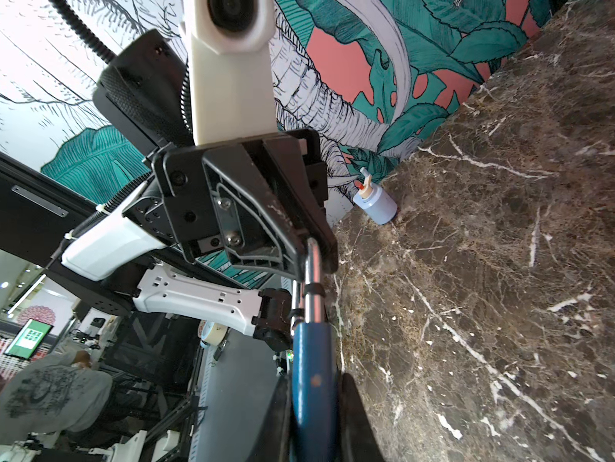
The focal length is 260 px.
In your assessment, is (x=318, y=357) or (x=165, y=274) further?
(x=165, y=274)

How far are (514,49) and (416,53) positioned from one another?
23.0cm

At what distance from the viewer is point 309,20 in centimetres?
50.9

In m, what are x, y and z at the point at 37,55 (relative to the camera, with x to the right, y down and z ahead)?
(-0.486, -0.296, 0.484)

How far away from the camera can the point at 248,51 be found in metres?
0.122

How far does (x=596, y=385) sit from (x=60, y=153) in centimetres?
92.3

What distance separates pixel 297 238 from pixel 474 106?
616mm

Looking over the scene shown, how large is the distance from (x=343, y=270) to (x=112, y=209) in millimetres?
424

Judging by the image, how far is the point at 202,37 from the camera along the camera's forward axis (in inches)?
4.41

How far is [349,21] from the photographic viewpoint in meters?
0.517

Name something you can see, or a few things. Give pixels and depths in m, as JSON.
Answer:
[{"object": "blue padlock", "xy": [313, 359], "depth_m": 0.074}, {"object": "silvery shackle", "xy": [313, 272], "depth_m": 0.089}, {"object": "blue bottle", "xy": [378, 202], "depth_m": 0.517}]

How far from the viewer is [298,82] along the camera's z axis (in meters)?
0.561

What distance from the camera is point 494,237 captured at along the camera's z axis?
37.2 centimetres

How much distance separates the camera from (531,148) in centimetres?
40.1

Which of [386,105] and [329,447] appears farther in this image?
[386,105]

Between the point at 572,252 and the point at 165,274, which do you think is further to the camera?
the point at 165,274

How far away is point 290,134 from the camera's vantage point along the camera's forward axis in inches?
6.95

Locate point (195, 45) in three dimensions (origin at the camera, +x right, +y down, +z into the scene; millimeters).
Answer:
(-51, -79, 122)
